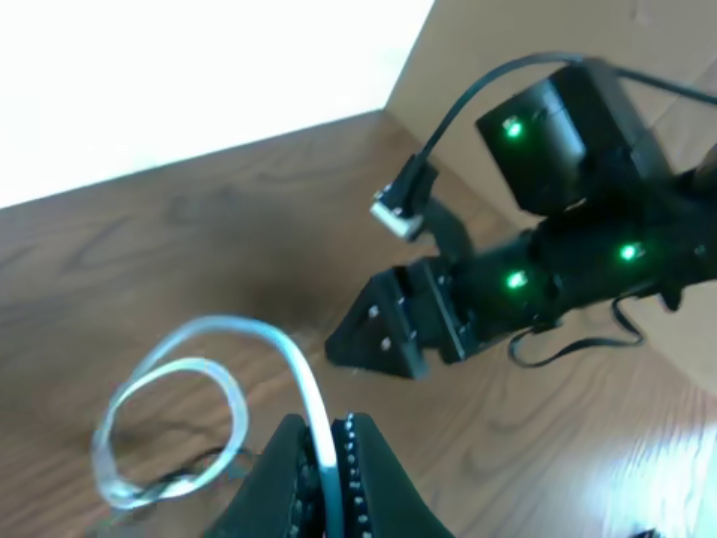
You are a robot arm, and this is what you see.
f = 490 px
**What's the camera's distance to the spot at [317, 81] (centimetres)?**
77.6

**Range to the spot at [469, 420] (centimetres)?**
59.2

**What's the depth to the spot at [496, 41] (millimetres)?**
814

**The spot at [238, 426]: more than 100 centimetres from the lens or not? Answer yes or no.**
No.

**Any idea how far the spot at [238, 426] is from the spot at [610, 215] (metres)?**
0.374

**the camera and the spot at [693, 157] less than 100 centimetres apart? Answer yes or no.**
Yes.

